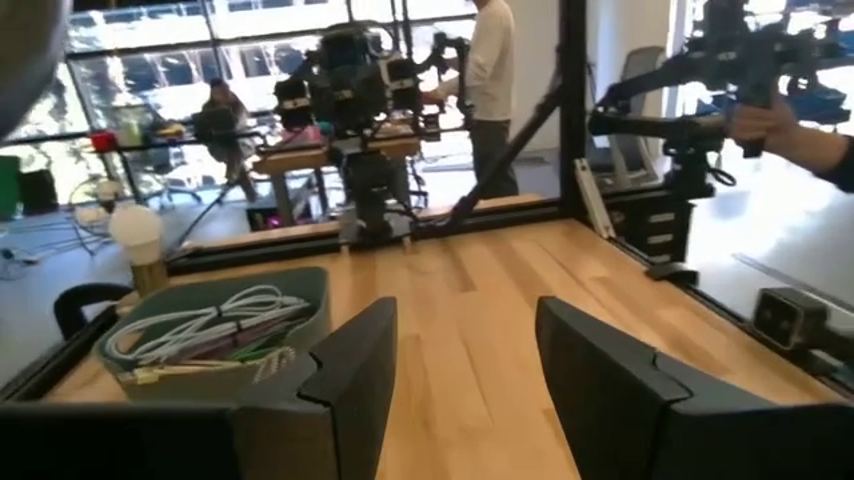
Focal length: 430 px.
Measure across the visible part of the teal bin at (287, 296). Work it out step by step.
Physical span ≈ 20.1 cm
Opposite edges: (99, 358), (330, 324)
Apparent span = √((330 − 99)² + (358 − 324)²) = 233 px
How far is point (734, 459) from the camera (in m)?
0.046
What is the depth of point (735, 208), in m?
3.142
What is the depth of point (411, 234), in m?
0.776
